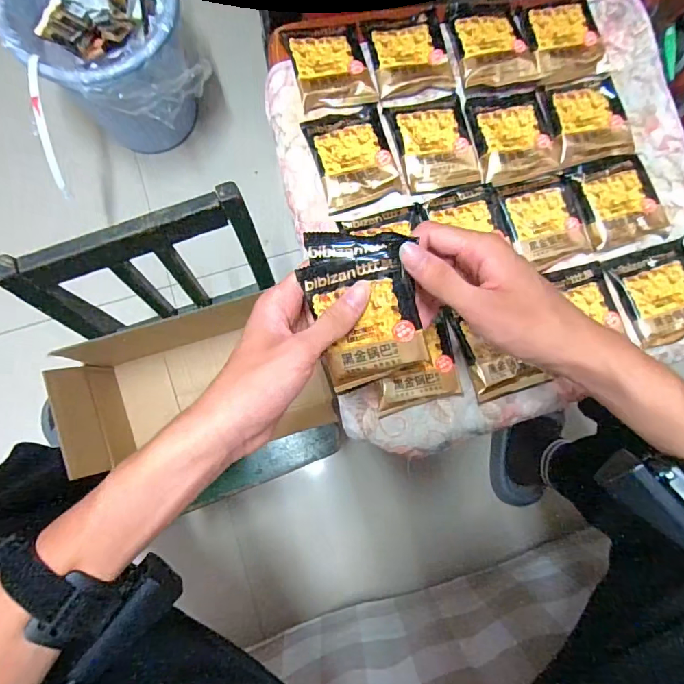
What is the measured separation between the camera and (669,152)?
45.1 cm

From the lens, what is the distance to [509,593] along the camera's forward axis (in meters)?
0.618

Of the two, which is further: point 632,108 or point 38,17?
point 38,17

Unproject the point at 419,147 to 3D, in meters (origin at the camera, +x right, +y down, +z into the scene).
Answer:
(0.073, -0.185, 0.418)

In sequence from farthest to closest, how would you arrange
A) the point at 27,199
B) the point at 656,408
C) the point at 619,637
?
1. the point at 27,199
2. the point at 619,637
3. the point at 656,408

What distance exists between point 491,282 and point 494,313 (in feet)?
0.070

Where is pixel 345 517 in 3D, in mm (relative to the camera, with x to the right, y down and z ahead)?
(7, 330, 827)

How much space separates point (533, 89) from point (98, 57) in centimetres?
65.1

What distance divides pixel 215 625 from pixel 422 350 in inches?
27.28

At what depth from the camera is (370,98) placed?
1.414 ft

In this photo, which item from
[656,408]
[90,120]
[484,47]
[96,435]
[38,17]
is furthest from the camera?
[90,120]

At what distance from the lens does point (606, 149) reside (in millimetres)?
438

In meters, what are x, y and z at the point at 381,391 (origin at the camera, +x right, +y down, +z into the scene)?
(0.034, 0.043, 0.380)

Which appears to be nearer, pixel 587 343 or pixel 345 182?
pixel 587 343

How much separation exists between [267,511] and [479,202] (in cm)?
65.6

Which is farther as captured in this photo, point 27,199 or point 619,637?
point 27,199

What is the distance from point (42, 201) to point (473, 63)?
4.666 feet

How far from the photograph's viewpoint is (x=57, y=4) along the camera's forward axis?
26.63 inches

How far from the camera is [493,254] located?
285mm

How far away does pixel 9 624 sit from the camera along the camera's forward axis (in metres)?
0.225

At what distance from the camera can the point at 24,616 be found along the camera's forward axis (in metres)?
0.228

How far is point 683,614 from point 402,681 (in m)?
0.311

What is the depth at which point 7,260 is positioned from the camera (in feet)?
1.283
